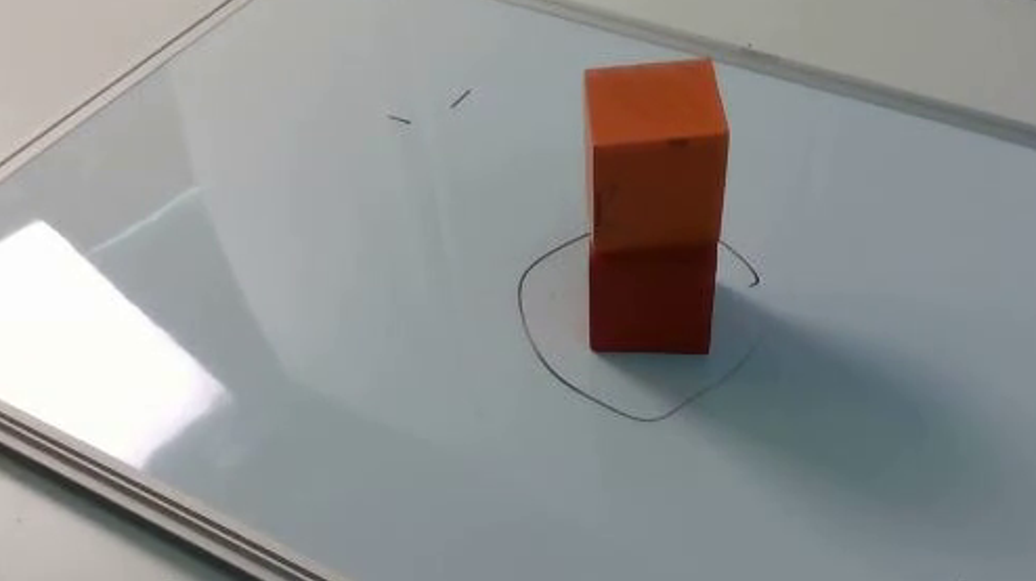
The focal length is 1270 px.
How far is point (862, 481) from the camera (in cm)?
48.1
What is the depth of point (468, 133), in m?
0.643
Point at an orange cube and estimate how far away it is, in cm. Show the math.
Pixel: (657, 128)
Opposite edges: (652, 66), (664, 246)
Size in the image = sqrt((664 - 652)^2 + (246 - 66)^2) = 180 px
Actual size ≈ 6.7 cm
Distance from the camera = focal length * actual size / size in the image = 1270 * 6.7 / 180 = 47.3 cm
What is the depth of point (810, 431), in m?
0.499
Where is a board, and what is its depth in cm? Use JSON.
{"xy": [839, 563], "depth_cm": 45.8}
